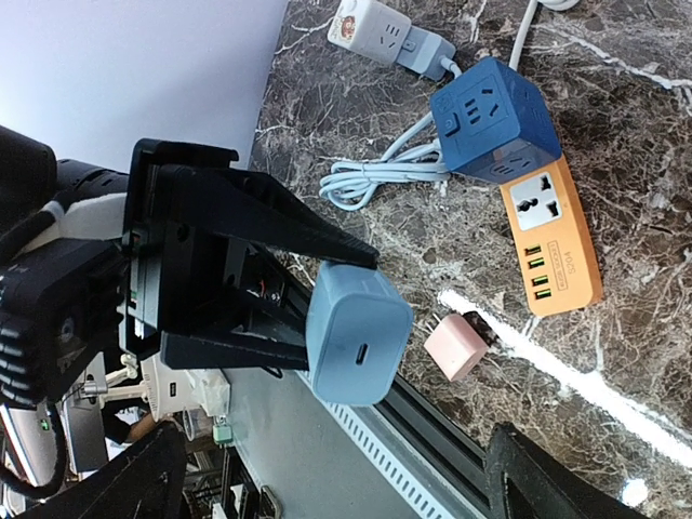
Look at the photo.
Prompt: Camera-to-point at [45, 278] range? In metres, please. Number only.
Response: 0.073

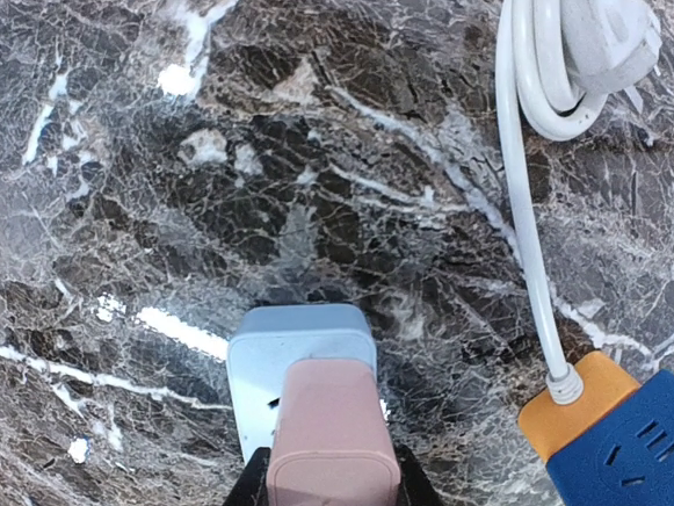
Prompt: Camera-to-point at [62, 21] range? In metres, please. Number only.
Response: 0.108

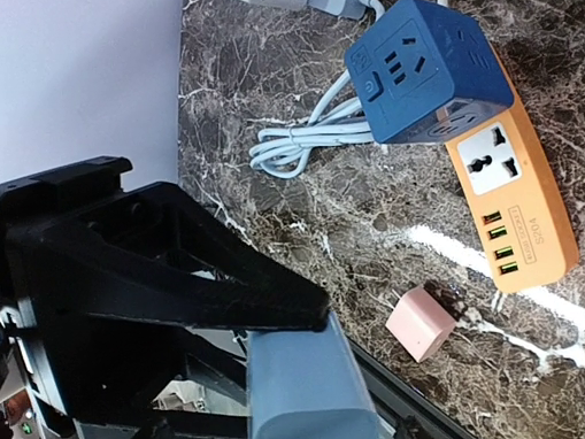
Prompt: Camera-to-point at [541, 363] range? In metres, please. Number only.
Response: 0.216

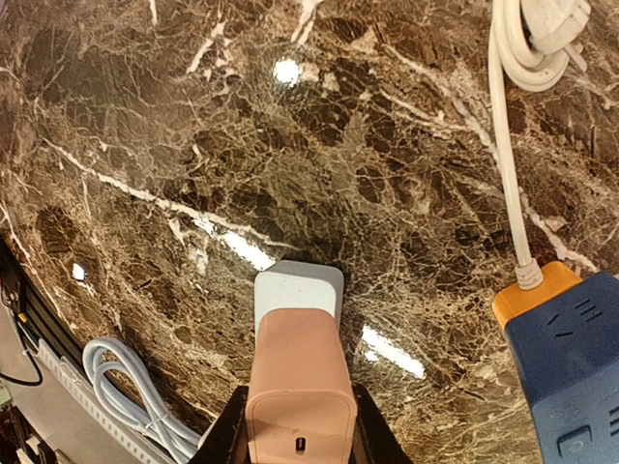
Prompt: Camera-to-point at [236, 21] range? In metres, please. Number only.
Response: 0.170

